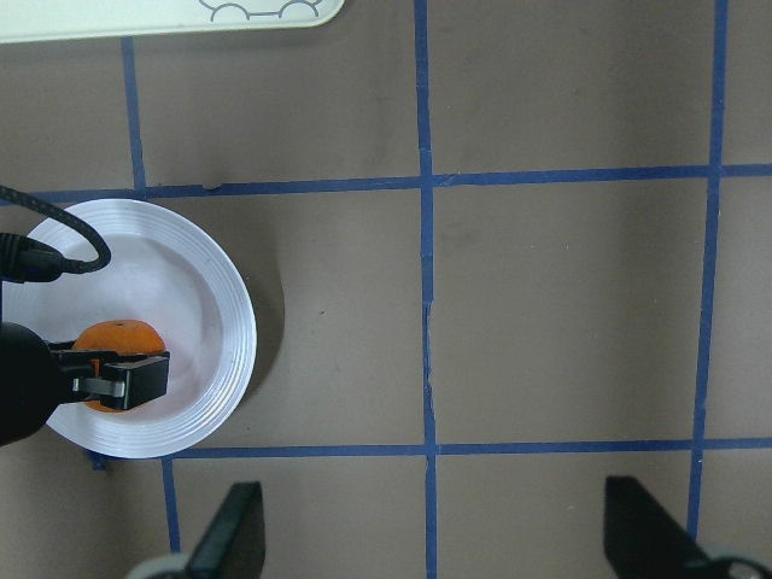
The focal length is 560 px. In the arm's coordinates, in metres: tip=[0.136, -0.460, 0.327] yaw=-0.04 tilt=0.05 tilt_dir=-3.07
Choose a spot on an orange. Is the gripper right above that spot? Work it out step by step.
Orange: at (124, 337)
Spot straight below the gripper: (421, 318)
Offset right in the picture ≈ -0.237 m
Offset up in the picture ≈ -0.004 m
Picture right, in the arm's axes = (cos(yaw), sin(yaw)) = (cos(-0.04), sin(-0.04)) = (0.999, -0.040)
Picture up, in the arm's axes = (-sin(yaw), cos(yaw)) = (0.040, 0.999)
Move = offset right × picture right + offset up × picture up = -0.237 × (0.999, -0.040) + (-0.004) × (0.040, 0.999) = (-0.237, 0.005) m
Target = tip + move = (0.136, -0.460) + (-0.237, 0.005) = (-0.101, -0.455) m
Length of the move = √((-0.237)² + 0.005²) = 0.237 m
Lined up (within 0.02 m)? 0.237 ≥ 0.02, so no
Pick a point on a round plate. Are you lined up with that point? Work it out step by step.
Round plate: at (170, 278)
Spot straight below the gripper: (421, 318)
Offset right in the picture ≈ -0.216 m
Offset up in the picture ≈ 0.039 m
Picture right, in the arm's axes = (cos(yaw), sin(yaw)) = (cos(-0.04), sin(-0.04)) = (0.999, -0.040)
Picture up, in the arm's axes = (-sin(yaw), cos(yaw)) = (0.040, 0.999)
Move = offset right × picture right + offset up × picture up = -0.216 × (0.999, -0.040) + 0.039 × (0.040, 0.999) = (-0.214, 0.048) m
Target = tip + move = (0.136, -0.460) + (-0.214, 0.048) = (-0.078, -0.412) m
Length of the move = √((-0.214)² + 0.048²) = 0.219 m
Lined up (within 0.02 m)? 0.219 ≥ 0.02, so no
